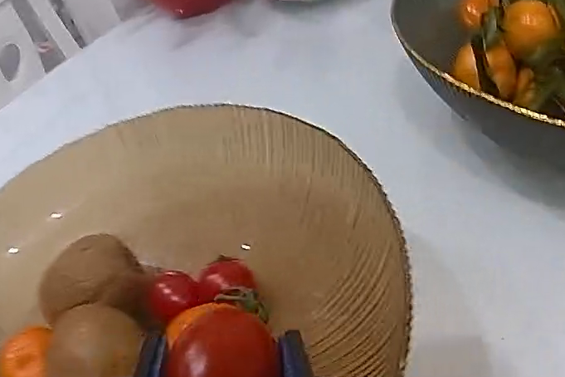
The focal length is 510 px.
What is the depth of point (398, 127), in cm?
32.1
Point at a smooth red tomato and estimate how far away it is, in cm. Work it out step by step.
Pixel: (226, 273)
Endpoints: (198, 283), (251, 270)
Size in the image = √((251 − 198)² + (283 − 270)²) = 55 px
True size ≈ 2.6 cm
Distance = focal length × true size ÷ size in the image = 510 × 2.6 ÷ 55 = 24.1 cm
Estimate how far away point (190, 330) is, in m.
0.111
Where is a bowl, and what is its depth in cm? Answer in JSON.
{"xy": [428, 30], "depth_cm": 29.5}
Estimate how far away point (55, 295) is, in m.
0.259
